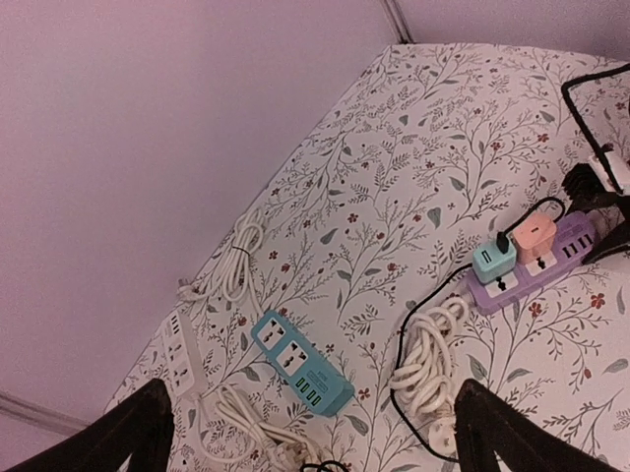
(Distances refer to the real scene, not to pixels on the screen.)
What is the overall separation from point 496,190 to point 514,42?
461 mm

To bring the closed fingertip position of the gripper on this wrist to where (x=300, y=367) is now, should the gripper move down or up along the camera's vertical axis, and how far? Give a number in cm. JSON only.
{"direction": "down", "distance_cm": 10.6}

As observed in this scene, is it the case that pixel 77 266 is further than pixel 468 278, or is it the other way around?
pixel 77 266

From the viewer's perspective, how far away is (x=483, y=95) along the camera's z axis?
1.629 ft

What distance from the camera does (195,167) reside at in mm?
551

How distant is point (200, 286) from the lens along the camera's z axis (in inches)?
23.34

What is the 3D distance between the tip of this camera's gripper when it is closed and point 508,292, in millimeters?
292

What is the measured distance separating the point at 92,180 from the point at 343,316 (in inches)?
16.63

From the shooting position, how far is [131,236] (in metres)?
0.509

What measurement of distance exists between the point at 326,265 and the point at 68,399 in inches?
22.65

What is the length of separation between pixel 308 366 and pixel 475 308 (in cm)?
20.0

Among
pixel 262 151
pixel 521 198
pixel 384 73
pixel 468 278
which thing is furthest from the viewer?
pixel 384 73

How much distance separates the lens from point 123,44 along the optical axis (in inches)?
15.78

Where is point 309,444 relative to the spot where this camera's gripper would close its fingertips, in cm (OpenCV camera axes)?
(-0.3, 18.1, 22.5)

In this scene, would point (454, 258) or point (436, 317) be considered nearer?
point (436, 317)

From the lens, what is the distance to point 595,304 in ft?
0.850

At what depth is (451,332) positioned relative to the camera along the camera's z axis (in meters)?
0.335

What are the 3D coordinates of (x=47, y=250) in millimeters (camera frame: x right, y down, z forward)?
(-415, 30, 416)

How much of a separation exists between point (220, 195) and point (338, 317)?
1.059 ft

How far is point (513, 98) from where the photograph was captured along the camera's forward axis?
460 millimetres

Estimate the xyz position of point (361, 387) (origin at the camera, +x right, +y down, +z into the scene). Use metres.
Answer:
(0.056, 0.177, 0.350)

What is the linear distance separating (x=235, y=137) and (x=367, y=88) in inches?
12.25

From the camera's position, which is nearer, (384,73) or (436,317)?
(436,317)

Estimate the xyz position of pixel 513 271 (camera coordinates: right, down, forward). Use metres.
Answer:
(0.210, 0.042, 0.306)

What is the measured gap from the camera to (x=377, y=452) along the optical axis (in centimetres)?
29.8

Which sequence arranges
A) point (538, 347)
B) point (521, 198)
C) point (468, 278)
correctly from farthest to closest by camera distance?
point (521, 198) > point (468, 278) > point (538, 347)

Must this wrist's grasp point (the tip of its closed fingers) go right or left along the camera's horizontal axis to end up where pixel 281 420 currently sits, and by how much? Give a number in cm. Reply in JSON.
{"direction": "left", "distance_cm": 3.9}
